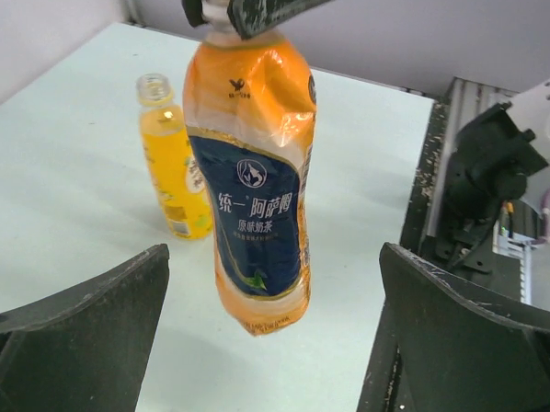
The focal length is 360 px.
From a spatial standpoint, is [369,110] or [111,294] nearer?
[111,294]

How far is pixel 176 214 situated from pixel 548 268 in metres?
0.465

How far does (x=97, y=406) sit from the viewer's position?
93 millimetres

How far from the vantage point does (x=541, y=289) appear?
42.6cm

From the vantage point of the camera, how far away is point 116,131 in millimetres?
589

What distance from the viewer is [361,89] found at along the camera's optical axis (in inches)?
26.05

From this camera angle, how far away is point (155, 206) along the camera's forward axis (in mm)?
500

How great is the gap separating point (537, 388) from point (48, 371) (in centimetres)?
9.3

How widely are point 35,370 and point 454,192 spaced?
1.619ft

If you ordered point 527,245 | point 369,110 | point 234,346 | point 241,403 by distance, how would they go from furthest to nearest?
1. point 369,110
2. point 527,245
3. point 234,346
4. point 241,403

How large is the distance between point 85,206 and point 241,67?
435 mm

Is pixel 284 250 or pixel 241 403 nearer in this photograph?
pixel 284 250

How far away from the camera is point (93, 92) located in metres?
0.651

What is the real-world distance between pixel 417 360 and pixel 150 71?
0.711 m

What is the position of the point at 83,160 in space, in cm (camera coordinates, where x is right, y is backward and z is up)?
(-29.4, -55.2, 7.0)

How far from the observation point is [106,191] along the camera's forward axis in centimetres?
51.6

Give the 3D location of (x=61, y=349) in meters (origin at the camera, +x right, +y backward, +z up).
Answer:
(-0.046, -0.077, -0.031)

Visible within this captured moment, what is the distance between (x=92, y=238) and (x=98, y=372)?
0.423 m

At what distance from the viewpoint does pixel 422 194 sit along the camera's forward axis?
52.7 cm

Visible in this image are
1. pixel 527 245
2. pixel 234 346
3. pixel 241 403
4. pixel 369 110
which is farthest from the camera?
pixel 369 110

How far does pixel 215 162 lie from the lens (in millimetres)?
174

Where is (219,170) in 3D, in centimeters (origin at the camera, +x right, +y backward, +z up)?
(-2.7, -17.7, 1.7)

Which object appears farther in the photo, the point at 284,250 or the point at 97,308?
the point at 284,250
